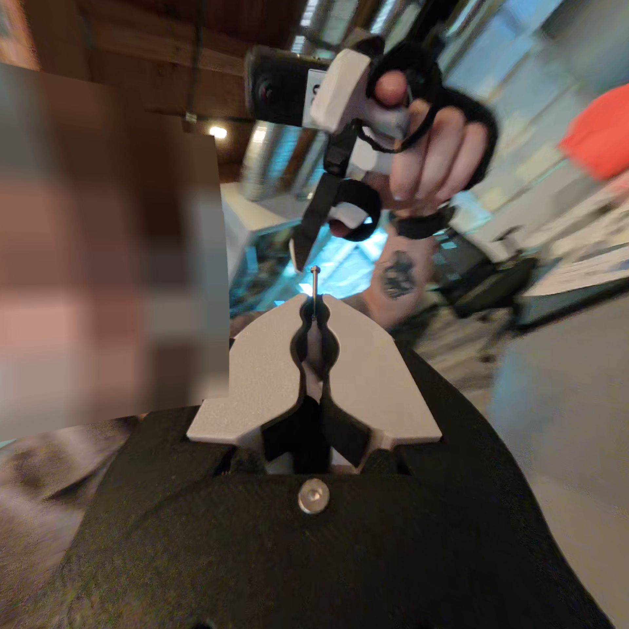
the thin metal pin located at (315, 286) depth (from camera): 0.14 metres
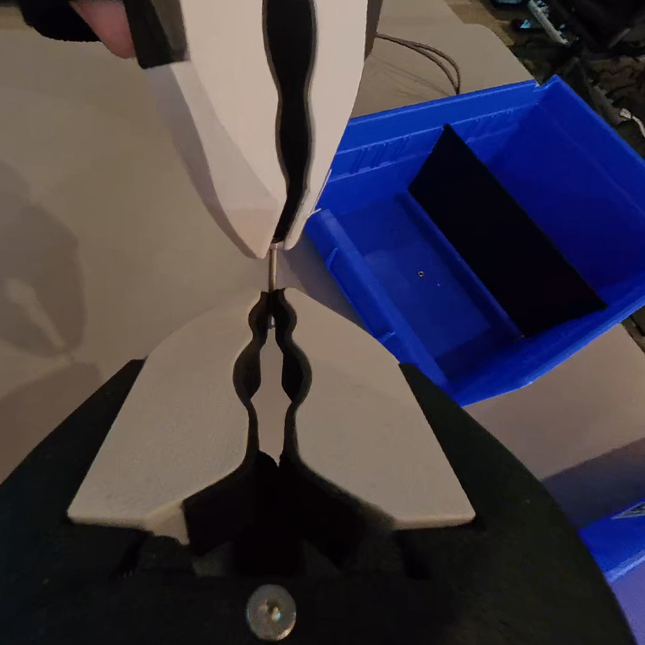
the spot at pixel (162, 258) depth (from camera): 0.32 metres
